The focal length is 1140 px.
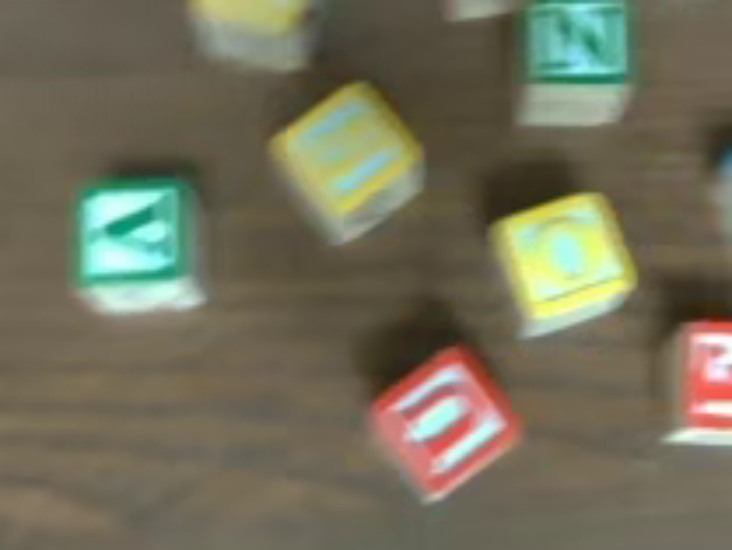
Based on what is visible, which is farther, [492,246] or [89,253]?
[492,246]

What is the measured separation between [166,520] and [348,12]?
0.17m

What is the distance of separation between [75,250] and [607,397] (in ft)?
0.55

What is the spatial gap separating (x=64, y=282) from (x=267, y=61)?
0.303 feet

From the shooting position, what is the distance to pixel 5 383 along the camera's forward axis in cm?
34.0

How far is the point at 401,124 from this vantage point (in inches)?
14.06

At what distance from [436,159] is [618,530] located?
12.4 cm

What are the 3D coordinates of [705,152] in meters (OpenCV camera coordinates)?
(0.106, -0.038, 0.351)

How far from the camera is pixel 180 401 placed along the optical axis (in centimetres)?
33.7

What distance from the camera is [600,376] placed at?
1.096 ft

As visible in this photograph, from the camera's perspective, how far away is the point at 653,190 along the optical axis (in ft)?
1.14

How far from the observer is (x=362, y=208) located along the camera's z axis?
325mm

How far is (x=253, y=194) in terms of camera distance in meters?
0.35

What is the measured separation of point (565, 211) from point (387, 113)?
0.06 metres

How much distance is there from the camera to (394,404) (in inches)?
11.97

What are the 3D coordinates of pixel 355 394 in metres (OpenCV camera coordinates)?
(-0.003, 0.035, 0.336)

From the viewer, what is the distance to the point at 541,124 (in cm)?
35.3

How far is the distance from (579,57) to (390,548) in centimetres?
15.1

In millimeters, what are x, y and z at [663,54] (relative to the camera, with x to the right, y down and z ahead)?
(94, -70, 360)
